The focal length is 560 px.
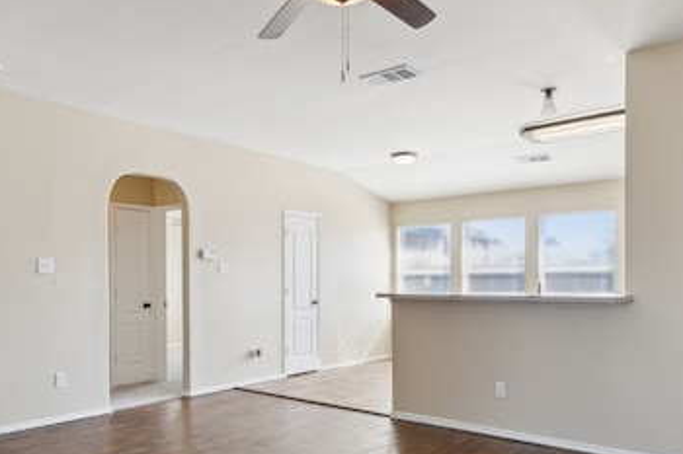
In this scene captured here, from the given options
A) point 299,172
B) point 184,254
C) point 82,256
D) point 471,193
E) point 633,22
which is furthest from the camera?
point 471,193

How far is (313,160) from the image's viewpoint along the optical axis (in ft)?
24.4

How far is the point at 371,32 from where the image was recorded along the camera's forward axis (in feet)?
12.2

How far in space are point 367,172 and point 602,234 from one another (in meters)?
3.32

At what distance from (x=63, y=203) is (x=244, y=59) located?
217 centimetres

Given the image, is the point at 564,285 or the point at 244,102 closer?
the point at 244,102

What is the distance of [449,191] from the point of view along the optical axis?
888 cm

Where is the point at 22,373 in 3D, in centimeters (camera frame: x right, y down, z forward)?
(-269, 123, 444)

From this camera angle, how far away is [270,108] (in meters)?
5.19

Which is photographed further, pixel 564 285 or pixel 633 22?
pixel 564 285

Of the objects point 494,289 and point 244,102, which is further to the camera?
point 494,289

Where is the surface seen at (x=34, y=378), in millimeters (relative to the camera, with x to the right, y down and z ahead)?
(-2625, 1298, 4511)

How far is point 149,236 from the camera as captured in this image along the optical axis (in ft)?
22.7

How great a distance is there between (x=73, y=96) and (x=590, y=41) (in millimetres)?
3987

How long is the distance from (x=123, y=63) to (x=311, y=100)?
1.61 meters

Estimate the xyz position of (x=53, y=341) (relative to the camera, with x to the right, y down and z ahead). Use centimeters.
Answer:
(-252, 101, 467)

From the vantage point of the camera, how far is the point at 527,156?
7201 mm

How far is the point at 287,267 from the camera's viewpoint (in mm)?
7166

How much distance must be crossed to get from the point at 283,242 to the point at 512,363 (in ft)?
11.6

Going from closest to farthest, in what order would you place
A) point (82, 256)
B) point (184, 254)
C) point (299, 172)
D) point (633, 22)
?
point (633, 22) < point (82, 256) < point (184, 254) < point (299, 172)

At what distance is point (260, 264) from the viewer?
265 inches

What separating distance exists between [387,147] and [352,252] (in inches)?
83.4

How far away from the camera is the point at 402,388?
4.81 m
